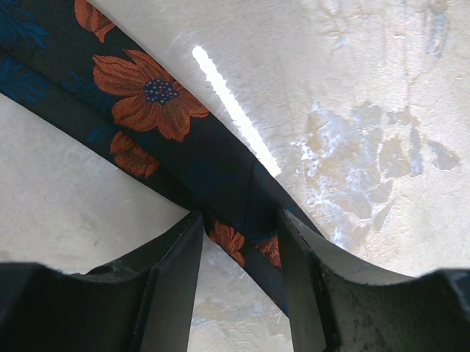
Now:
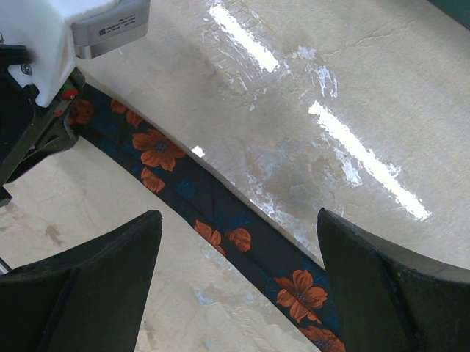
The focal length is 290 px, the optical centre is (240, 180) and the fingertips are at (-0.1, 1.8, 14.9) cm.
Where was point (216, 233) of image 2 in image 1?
[237, 235]
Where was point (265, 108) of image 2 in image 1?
[356, 48]
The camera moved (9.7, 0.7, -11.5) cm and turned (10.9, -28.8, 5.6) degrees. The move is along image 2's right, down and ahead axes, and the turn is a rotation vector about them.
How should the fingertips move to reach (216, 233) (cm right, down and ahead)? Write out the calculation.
In image 1: (237, 235)
Lens distortion: small
With the camera's turn undone = (237, 235) rotated by (-10.9, 28.8, -5.6) degrees = (411, 301)
Disparity in x = 411 - 216 = 195 px
Pixels from centre = 411 - 240 = 171 px
Depth = (focal length × move right - pixels from centre × move ahead) / disparity = (290 × 9.7 - 171 × (-11.5)) / 195 = (2813 - (-1966.5)) / 195 = 4779.5 / 195 = 24.5 cm
Right of the camera = (x - centre x) × depth / focal length = (216 - 240) × 24.5 / 290 = -2.0 cm
Down from the camera = (y - centre y) × depth / focal length = (233 - 180) × 24.5 / 290 = 4.5 cm
Offset = (right, down, depth) - fingertips = (-2.0, 4.5, 24.5) - (-0.1, 1.8, 14.9) = (-1.9, 2.7, 9.6) cm
Would the fingertips close on that exact spot? no
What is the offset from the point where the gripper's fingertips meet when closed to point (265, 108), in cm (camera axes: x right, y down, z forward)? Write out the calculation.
In image 1: (356, 48)
Lens distortion: small
With the camera's turn undone = (356, 48) rotated by (-10.9, 28.8, -5.6) degrees = (549, 50)
Disparity in x = 549 - 265 = 284 px
Pixels from centre = 549 - 240 = 309 px
Depth = (focal length × move right - pixels from centre × move ahead) / disparity = (290 × 9.7 - 309 × (-11.5)) / 284 = (2813 - (-3553.5)) / 284 = 6366.5 / 284 = 22.4 cm
Right of the camera = (x - centre x) × depth / focal length = (265 - 240) × 22.4 / 290 = 1.9 cm
Down from the camera = (y - centre y) × depth / focal length = (108 - 180) × 22.4 / 290 = -5.6 cm
Offset = (right, down, depth) - fingertips = (1.9, -5.6, 22.4) - (-0.1, 1.8, 14.9) = (2.0, -7.4, 7.5) cm
Would the fingertips close on that exact spot? no
